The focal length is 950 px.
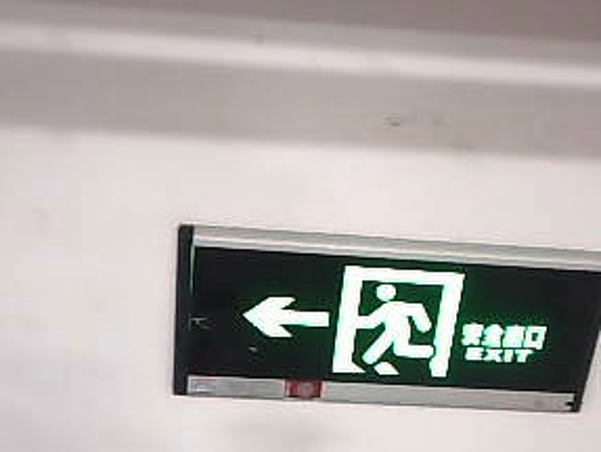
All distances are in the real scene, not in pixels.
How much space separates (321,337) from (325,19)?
0.269 meters

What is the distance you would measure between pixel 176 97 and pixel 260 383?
265mm

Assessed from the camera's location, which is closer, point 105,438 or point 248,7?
point 248,7

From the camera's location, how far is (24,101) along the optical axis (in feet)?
2.422

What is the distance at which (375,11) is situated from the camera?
0.725 meters

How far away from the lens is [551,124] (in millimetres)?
766

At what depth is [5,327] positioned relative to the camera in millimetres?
812

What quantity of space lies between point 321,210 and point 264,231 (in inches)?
1.95

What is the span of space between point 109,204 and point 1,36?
145mm

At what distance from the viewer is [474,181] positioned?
2.563 feet

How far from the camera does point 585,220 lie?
79.9cm

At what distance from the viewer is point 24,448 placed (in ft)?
2.830

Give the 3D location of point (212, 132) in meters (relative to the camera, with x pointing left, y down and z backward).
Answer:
(0.068, -0.071, -0.755)

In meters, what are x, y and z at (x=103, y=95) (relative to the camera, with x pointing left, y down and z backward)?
(0.147, -0.097, -0.739)

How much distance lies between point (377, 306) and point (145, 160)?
0.230 m

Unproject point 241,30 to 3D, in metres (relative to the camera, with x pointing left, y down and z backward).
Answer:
(0.043, -0.143, -0.726)

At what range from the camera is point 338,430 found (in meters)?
0.874

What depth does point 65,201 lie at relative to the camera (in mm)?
771

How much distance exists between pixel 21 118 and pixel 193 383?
267 millimetres
